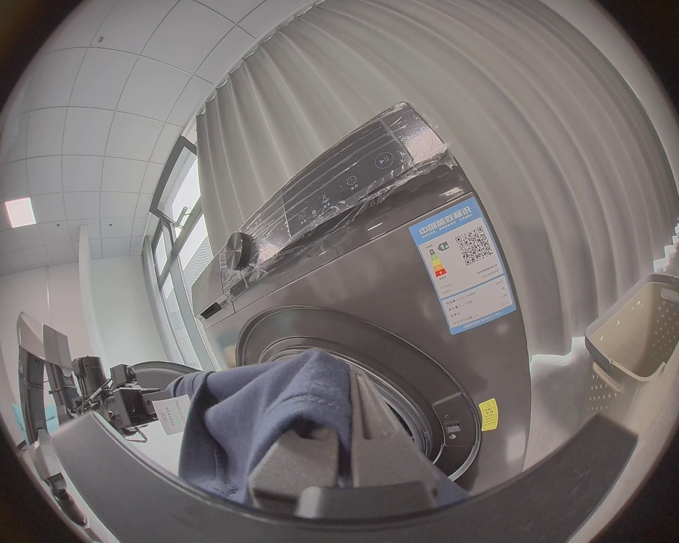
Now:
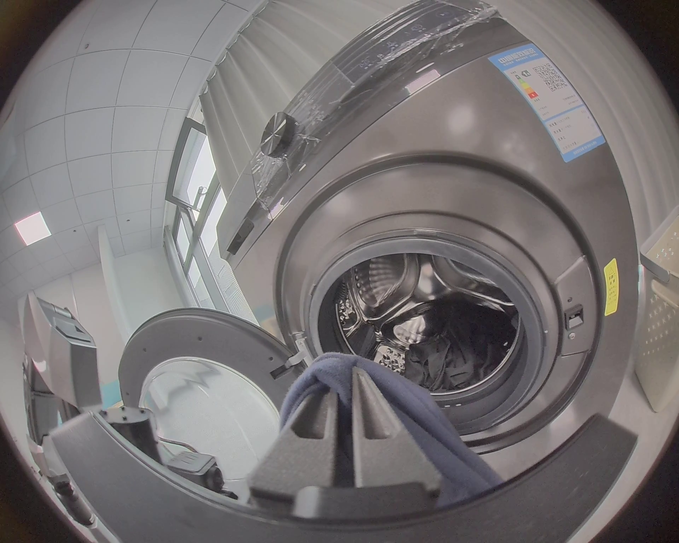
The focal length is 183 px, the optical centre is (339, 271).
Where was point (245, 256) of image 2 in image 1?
[214, 325]
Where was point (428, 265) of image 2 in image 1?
hidden
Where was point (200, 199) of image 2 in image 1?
[183, 218]
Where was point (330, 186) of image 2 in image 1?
[274, 309]
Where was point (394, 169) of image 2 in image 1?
[315, 314]
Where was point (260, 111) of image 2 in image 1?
[249, 155]
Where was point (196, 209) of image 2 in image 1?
[178, 226]
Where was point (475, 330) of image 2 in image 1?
hidden
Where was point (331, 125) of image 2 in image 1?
[274, 265]
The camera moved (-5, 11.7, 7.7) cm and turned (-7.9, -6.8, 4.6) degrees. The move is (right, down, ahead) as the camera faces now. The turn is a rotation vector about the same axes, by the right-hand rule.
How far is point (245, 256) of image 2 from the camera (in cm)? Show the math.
Same point in image 1: (214, 325)
Lens distortion: too large to triangulate
Estimated depth ~ 32.0 cm
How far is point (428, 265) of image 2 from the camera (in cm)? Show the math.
Same point in image 1: hidden, so can't triangulate
Estimated depth ~ 41.9 cm
